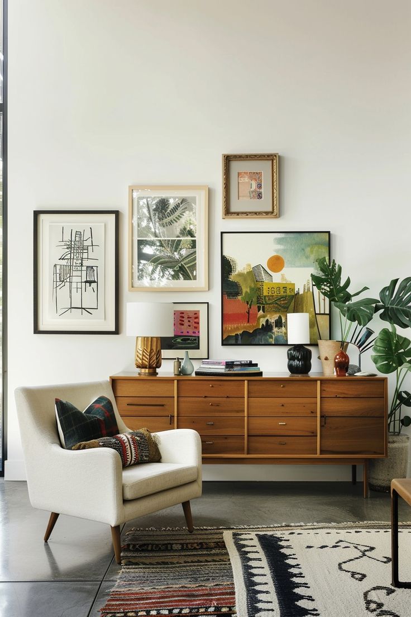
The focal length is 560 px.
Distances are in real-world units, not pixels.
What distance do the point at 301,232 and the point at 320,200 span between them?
30 centimetres

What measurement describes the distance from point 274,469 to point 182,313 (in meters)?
1.40

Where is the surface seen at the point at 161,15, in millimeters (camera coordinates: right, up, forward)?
(-350, 2311, 4383)

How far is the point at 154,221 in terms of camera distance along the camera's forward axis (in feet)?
14.3

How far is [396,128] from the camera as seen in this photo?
14.3ft

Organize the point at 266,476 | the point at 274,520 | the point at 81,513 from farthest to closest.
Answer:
the point at 266,476 > the point at 274,520 > the point at 81,513

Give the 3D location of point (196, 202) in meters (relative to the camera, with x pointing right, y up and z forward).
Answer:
(-0.07, 0.83, 4.34)

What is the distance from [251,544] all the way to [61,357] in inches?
84.9

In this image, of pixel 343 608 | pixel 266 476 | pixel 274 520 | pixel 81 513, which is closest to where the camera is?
pixel 343 608

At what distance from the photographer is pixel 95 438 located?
3.08 m

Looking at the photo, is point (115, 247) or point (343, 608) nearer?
point (343, 608)

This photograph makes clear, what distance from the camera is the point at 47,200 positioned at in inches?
173

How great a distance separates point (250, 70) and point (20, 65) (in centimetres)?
183

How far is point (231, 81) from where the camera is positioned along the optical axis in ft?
14.3

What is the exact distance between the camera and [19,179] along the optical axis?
14.4ft

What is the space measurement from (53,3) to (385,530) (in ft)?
14.7

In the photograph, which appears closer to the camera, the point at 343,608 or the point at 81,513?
the point at 343,608

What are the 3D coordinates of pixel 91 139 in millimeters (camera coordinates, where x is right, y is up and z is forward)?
(-904, 1333, 4398)

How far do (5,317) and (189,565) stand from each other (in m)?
2.56

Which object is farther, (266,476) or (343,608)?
(266,476)

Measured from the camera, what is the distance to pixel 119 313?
436cm

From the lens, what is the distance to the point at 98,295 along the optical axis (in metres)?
4.35

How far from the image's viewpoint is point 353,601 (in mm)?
2299
